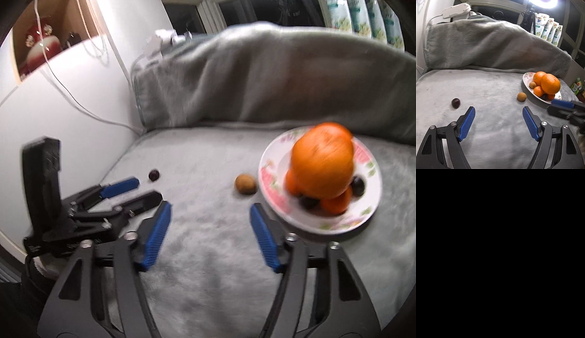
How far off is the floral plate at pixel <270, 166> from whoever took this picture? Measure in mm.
approx. 208 mm
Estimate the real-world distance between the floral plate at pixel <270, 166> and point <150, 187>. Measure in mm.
approx. 221 mm
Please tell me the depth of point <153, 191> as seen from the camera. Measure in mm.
approx. 155 mm
